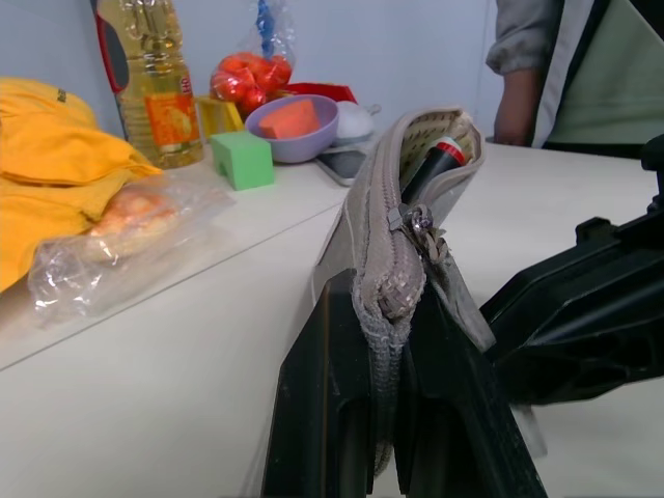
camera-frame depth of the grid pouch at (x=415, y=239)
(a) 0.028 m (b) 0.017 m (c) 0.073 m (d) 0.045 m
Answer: c
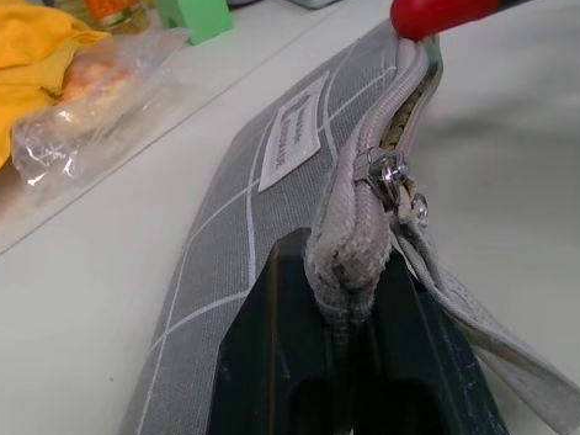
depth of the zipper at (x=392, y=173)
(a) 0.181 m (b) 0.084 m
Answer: b
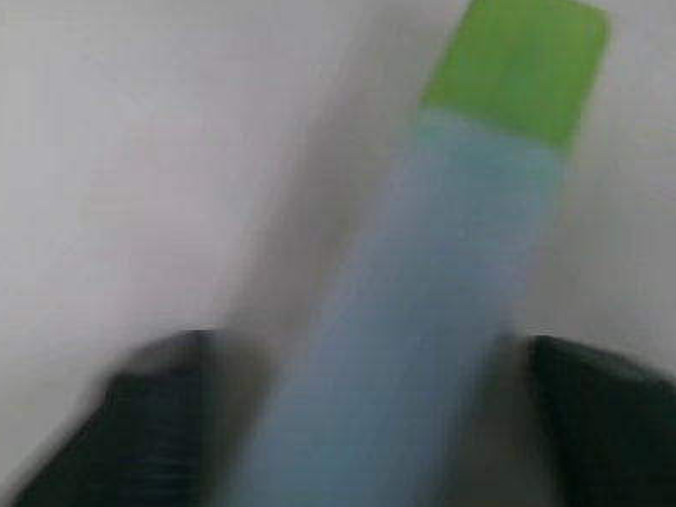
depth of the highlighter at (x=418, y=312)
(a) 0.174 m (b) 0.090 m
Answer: b
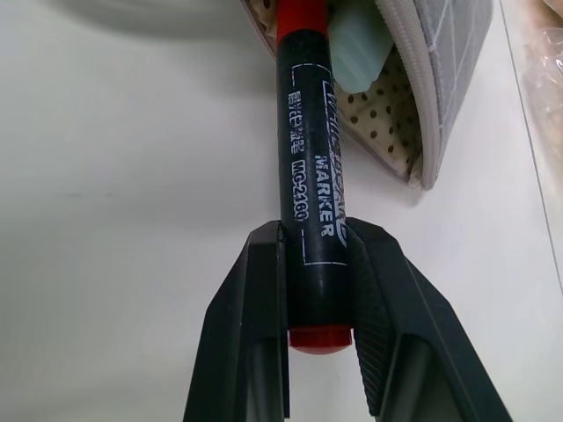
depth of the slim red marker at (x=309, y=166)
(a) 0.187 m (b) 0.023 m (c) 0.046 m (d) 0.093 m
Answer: d
